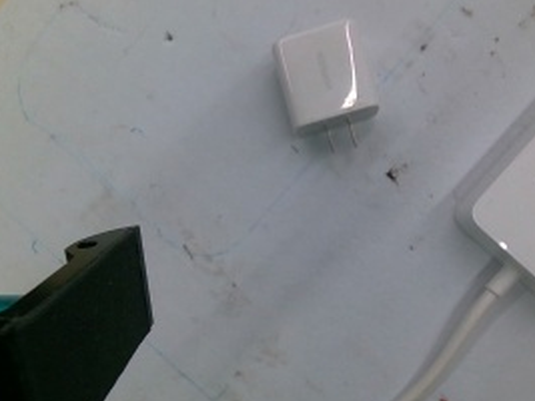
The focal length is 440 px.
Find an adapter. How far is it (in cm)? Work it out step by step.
Position in the image: (325, 79)
Edges: (312, 30), (338, 125)
Size in pixels = sqrt((338 - 312)^2 + (125 - 30)^2) = 98 px
Physical size ≈ 5.0 cm
Depth = focal length * physical size / size in pixels = 440 * 5.0 / 98 = 22.4 cm
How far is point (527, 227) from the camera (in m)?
0.216
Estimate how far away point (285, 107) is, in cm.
25.2
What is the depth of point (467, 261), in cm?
24.6
